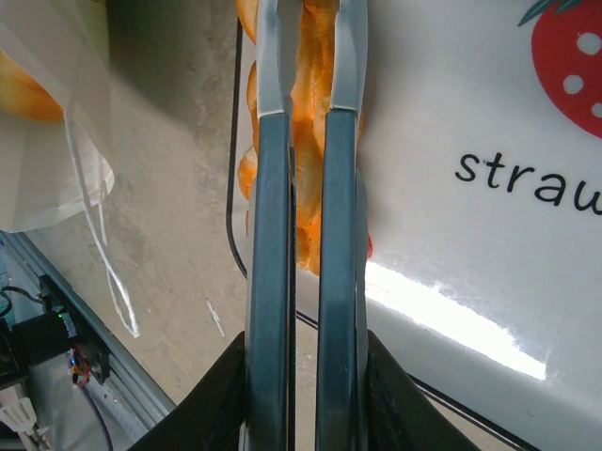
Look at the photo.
- Relative to my gripper, is the paper bag at pixel (55, 38) on the left or the right?
- Left.
- can u tell if the white strawberry-print tray at pixel (482, 143) is left or right of gripper
- Right.
- Is the brown loaf at pixel (23, 98) less than 200 mm from where the fingers end?
- No.
- how far forward along the gripper's axis is the white strawberry-print tray at pixel (482, 143) relative to the finger tips
Measure in mm.
- 74 mm.
